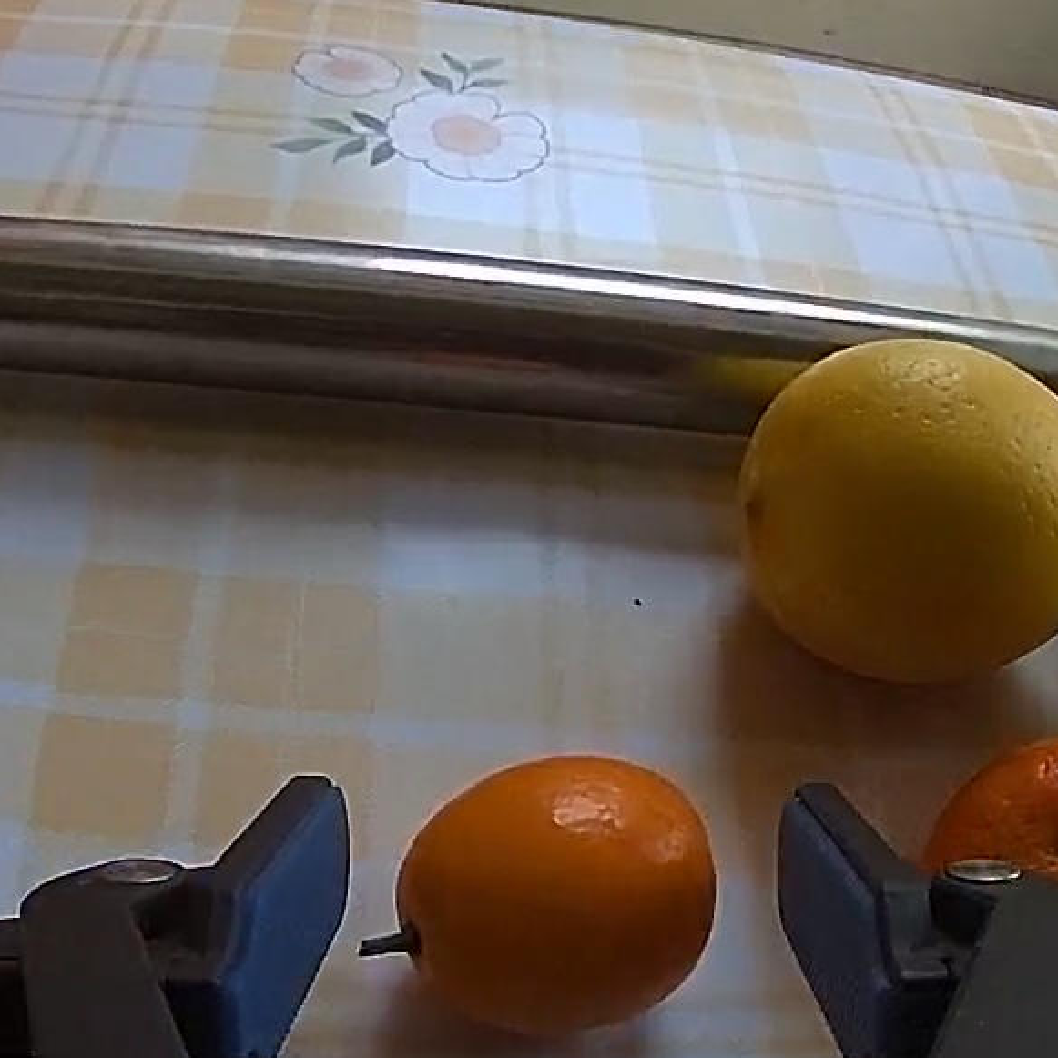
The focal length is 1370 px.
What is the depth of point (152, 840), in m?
0.180
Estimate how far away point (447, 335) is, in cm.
23.3
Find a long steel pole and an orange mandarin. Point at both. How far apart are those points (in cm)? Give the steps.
Long steel pole: at (33, 284), depth ≈ 22.1 cm
Orange mandarin: at (556, 891), depth ≈ 14.4 cm
Offset in the image plane ≈ 11.9 cm
Depth offset = 22.1 - 14.4 = 7.7 cm
Total distance = √(offset in the image plane² + depth offset²) = √(11.9² + 7.7²) = 14.2 cm
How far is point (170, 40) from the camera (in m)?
0.326
